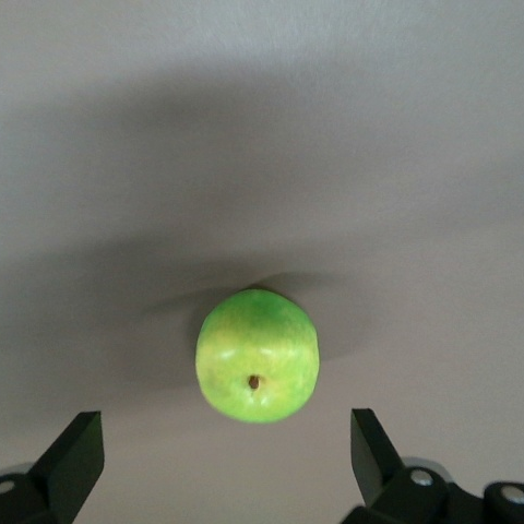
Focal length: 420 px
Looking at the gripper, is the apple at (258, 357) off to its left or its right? Right for the apple at (258, 357).
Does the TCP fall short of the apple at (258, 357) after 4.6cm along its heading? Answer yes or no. Yes
